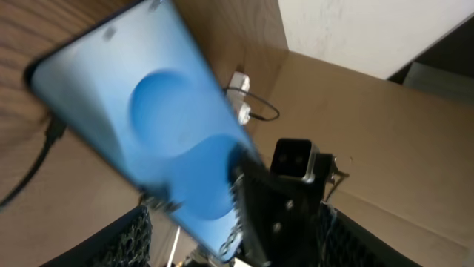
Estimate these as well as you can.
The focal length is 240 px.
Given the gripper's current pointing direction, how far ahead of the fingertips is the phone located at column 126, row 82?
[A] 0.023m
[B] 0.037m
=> B
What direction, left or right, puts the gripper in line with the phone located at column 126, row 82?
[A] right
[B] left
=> B
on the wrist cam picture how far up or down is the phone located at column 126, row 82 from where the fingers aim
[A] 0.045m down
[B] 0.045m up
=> B
